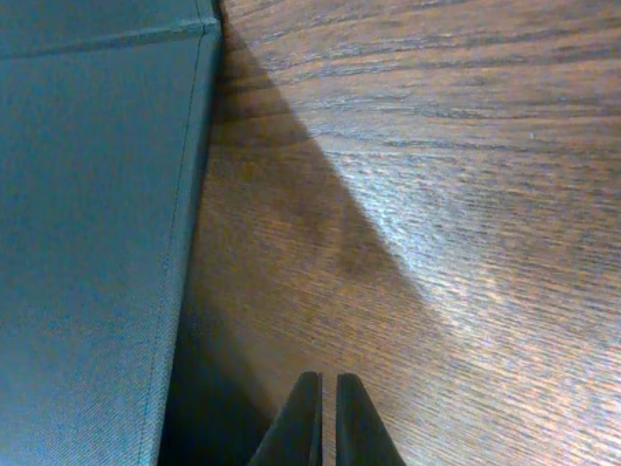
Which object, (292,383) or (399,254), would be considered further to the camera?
(292,383)

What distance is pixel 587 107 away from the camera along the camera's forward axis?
0.070m

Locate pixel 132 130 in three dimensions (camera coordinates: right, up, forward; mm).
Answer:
(-55, 31, 139)

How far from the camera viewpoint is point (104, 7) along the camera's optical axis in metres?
0.142

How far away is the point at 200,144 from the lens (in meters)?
0.119

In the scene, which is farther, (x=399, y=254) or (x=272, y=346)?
(x=272, y=346)

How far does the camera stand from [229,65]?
0.121m

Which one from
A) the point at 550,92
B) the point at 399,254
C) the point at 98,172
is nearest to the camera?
the point at 550,92

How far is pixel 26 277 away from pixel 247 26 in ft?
0.476

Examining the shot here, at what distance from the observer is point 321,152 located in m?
0.112

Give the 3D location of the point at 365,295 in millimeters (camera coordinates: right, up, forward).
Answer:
(15, -17, 124)

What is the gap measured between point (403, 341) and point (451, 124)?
61 mm

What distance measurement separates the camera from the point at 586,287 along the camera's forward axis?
81mm

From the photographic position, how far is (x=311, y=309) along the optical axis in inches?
5.61

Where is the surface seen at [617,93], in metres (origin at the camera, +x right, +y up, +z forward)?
(0.048, 0.022, 0.067)

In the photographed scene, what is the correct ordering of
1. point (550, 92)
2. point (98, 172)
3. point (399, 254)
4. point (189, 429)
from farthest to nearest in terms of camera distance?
point (189, 429), point (98, 172), point (399, 254), point (550, 92)

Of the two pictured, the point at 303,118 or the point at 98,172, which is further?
the point at 98,172

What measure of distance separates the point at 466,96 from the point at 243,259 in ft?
0.318

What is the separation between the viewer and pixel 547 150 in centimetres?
7.7

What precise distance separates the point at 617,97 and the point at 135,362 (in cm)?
13.3

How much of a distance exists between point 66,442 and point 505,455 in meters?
0.147

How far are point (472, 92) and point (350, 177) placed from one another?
3.7 centimetres

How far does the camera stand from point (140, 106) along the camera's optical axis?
0.446ft
